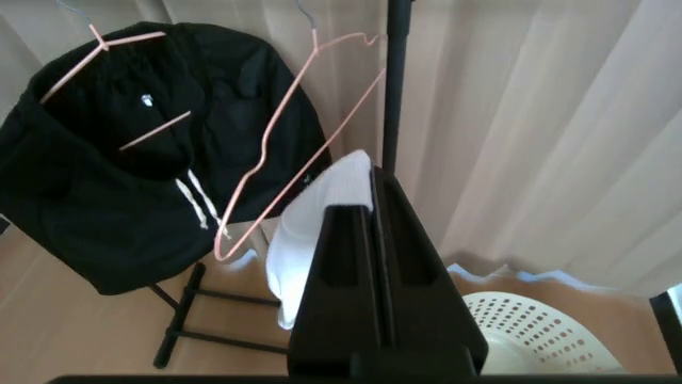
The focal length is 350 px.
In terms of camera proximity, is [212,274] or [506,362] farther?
[212,274]

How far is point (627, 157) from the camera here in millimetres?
787

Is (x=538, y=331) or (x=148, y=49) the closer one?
(x=148, y=49)

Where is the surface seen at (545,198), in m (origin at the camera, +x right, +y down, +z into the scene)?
(0.575, 0.016, 0.954)

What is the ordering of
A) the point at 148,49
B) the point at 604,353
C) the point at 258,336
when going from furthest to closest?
the point at 258,336 → the point at 604,353 → the point at 148,49

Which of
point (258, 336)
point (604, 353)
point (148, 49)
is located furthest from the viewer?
point (258, 336)

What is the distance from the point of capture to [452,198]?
39.96 inches

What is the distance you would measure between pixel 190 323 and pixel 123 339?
0.267 metres

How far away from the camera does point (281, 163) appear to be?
27.25 inches

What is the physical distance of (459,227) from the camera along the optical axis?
1.144 m

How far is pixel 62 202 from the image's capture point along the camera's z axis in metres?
0.487

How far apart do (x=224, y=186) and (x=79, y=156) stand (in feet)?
0.784

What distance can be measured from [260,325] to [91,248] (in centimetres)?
89.9

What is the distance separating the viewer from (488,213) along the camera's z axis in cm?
105.9

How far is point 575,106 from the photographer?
2.321 ft

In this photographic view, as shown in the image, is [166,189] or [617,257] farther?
[617,257]

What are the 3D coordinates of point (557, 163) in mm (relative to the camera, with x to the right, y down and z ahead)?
(540, -72, 843)

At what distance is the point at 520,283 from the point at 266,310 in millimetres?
1019

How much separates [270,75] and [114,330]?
1345 mm

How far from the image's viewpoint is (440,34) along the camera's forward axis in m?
0.651

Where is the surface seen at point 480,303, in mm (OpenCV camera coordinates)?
(437, 339, 1060)

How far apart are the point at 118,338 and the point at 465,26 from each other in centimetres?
158.1

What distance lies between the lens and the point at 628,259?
112.4cm
